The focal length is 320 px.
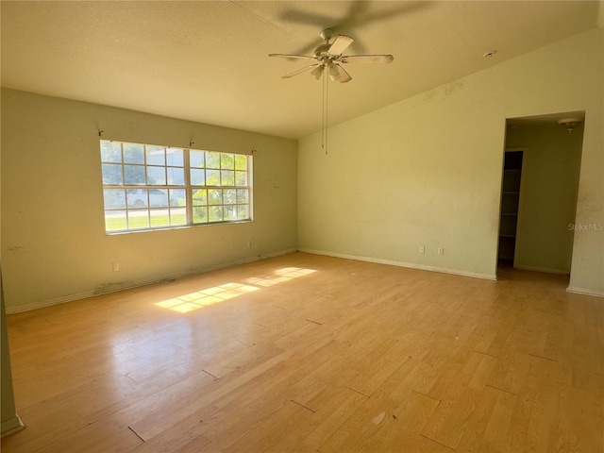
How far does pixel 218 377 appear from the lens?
2316 mm

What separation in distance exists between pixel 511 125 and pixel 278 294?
467 centimetres

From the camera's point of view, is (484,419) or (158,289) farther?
(158,289)

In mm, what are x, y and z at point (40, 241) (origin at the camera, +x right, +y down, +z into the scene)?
(-3025, 169, 3666)

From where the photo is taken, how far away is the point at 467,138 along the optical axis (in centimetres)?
490

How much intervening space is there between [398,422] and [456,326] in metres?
1.66

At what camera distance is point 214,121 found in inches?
202

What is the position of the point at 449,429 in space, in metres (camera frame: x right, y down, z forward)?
(0.83, 1.14, 1.79)

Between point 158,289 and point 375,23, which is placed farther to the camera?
point 158,289

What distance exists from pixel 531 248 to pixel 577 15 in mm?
3430

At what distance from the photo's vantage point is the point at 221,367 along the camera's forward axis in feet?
8.00

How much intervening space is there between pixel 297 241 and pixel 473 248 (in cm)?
359

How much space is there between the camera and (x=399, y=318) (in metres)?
3.37

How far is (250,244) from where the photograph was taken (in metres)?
6.13

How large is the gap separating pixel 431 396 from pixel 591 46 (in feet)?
15.3

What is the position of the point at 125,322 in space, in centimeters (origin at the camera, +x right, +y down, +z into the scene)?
(-183, 99, 329)

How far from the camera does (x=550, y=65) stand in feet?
13.7

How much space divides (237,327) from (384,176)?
12.8 feet

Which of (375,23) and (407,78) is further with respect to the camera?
(407,78)

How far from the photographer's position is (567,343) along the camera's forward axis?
2.83 meters

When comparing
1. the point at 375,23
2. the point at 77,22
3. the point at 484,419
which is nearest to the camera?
the point at 484,419

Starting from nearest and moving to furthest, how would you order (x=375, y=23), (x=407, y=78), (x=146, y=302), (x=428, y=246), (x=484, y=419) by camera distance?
(x=484, y=419)
(x=375, y=23)
(x=146, y=302)
(x=407, y=78)
(x=428, y=246)

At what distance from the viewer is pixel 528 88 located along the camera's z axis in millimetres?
4344
